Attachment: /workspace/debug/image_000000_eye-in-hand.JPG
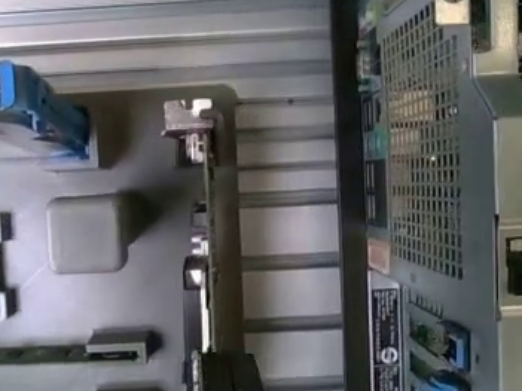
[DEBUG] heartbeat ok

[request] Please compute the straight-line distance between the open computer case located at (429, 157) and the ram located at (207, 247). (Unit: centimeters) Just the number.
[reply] 11
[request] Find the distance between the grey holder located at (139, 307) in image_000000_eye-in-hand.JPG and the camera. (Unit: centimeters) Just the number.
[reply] 35
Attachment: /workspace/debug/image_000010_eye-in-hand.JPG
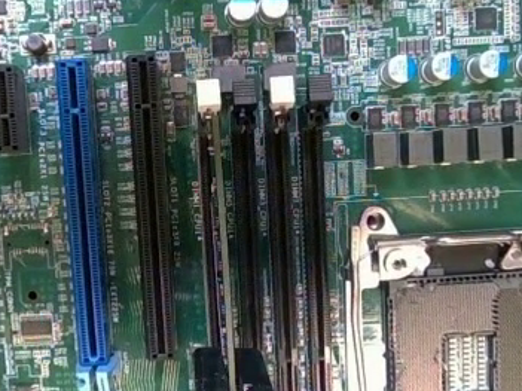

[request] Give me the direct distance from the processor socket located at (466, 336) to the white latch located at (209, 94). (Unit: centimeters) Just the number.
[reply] 11
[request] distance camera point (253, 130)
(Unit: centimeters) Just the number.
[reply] 17
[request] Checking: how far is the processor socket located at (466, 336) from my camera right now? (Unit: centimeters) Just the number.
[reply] 19
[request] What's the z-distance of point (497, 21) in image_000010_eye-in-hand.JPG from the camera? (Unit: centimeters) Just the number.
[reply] 19
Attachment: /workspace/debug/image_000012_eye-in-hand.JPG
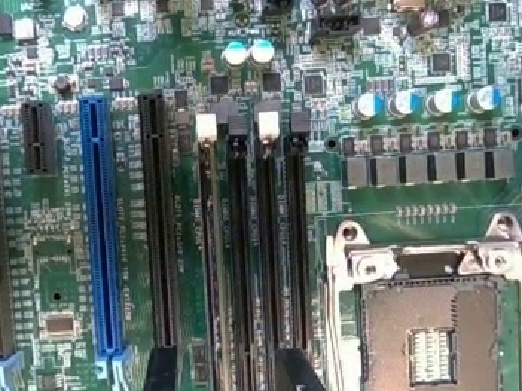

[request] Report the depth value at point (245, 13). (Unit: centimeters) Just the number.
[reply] 21
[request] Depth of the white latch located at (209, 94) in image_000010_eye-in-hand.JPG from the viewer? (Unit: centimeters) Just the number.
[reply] 16
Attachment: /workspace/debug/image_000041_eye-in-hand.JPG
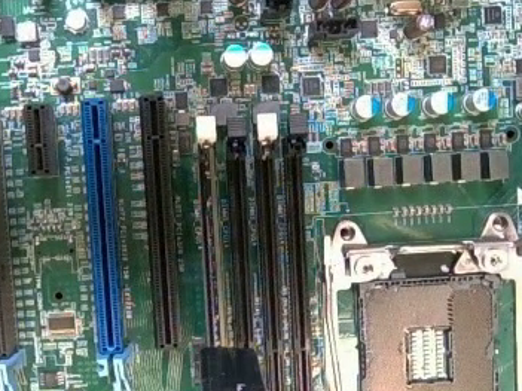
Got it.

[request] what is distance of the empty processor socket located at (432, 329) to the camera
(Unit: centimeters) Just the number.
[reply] 22
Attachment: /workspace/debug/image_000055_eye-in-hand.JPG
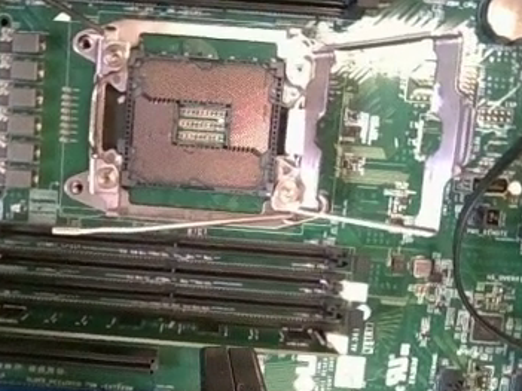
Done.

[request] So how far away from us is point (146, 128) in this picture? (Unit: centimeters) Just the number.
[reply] 22
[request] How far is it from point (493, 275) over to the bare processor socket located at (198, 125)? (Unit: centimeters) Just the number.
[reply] 13
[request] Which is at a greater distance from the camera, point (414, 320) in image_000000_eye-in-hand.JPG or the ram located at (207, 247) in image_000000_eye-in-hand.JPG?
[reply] point (414, 320) in image_000000_eye-in-hand.JPG
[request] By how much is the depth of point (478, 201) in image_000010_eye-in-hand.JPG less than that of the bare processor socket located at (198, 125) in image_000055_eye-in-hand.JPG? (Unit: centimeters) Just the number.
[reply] 4
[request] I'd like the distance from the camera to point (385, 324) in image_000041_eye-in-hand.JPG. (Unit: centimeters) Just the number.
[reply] 22
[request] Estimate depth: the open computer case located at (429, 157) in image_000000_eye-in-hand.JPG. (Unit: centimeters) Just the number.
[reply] 26
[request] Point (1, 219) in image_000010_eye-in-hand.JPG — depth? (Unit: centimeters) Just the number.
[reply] 17
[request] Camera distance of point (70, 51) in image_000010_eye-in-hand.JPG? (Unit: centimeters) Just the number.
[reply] 17
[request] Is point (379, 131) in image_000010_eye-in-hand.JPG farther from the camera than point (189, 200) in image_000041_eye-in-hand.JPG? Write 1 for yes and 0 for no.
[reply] 0
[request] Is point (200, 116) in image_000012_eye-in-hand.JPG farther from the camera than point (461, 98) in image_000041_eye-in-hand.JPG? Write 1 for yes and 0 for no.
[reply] 0
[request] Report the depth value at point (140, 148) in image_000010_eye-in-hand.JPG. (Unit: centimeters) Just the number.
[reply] 17
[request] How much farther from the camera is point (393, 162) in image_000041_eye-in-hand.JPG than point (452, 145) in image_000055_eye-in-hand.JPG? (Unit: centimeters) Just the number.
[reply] 4
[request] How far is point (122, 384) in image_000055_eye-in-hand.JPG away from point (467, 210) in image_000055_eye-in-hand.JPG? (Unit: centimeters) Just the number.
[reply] 15
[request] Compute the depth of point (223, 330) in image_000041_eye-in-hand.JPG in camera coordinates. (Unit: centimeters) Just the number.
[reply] 21
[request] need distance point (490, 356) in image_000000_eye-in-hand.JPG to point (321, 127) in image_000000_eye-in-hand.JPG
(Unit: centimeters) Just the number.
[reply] 19
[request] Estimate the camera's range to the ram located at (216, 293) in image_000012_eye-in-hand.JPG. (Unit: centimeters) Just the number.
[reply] 21
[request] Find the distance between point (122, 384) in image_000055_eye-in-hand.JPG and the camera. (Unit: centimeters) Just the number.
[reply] 23
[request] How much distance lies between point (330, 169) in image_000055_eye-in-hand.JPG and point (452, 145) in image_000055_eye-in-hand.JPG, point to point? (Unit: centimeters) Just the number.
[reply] 6
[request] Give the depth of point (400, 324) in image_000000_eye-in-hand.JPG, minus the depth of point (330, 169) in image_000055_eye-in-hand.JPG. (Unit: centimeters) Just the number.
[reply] 13
